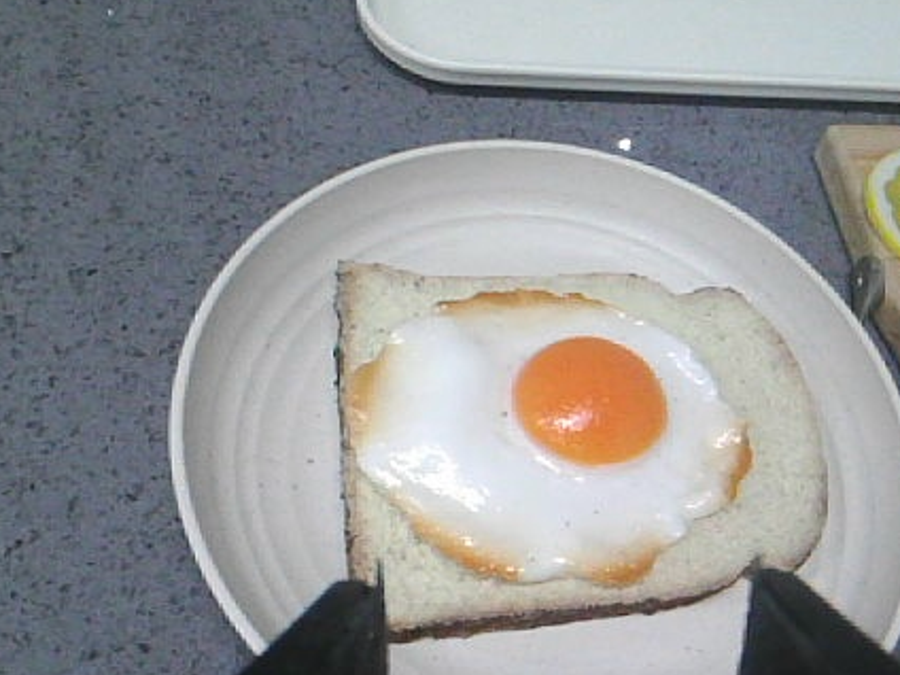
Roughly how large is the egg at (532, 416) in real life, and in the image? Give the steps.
Real size ≈ 8.9 cm
Endpoints: (436, 309), (657, 555)
Size in pixels = √((657 − 436)² + (555 − 309)²) = 331 px
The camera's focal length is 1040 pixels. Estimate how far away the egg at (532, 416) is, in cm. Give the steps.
Distance from the camera = focal length × real size / size in pixels = 1040 × 8.9 / 331 = 28.0 cm
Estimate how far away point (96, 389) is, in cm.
28.0
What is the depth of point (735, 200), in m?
0.370
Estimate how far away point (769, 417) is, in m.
0.297
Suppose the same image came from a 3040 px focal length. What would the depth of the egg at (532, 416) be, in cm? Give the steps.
Distance from the camera = focal length × real size / size in pixels = 3040 × 8.9 / 331 = 81.7 cm
